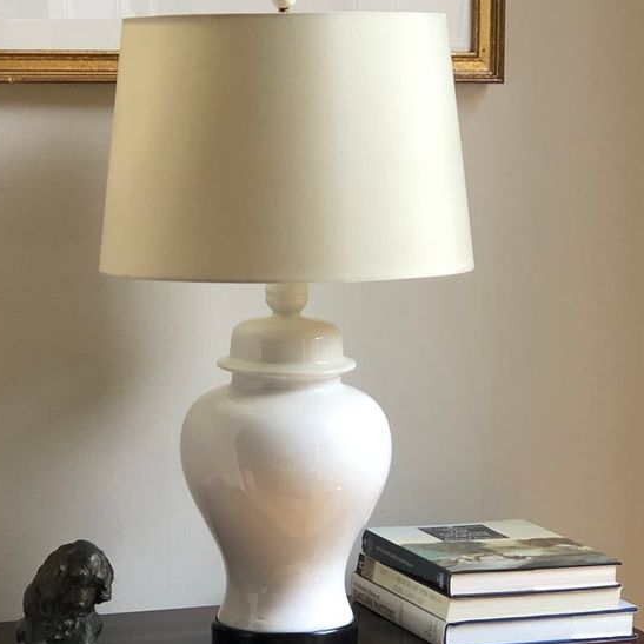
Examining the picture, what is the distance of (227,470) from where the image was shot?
1.54 meters

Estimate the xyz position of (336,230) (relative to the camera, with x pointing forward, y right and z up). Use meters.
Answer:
(1.43, 0.01, 0.09)

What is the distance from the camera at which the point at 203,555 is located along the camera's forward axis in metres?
1.85

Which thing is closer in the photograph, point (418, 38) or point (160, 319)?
point (418, 38)

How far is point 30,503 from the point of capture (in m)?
1.77

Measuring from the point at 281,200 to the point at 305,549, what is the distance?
379 millimetres

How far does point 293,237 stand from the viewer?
4.68ft

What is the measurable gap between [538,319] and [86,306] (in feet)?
1.91

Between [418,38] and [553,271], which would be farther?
[553,271]

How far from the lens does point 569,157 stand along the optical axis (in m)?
1.94

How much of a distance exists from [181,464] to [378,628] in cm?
29

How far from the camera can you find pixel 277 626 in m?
1.58

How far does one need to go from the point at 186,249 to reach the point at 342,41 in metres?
0.25

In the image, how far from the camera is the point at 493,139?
191 cm

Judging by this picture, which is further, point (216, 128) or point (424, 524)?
point (424, 524)

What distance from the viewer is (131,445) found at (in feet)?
5.93

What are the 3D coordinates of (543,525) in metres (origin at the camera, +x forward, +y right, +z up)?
(1.98, 0.29, -0.27)

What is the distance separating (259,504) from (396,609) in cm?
27

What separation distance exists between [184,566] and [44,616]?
1.09 ft

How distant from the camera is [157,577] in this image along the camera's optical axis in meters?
1.83

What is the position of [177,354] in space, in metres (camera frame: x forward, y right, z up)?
(1.82, -0.18, -0.04)
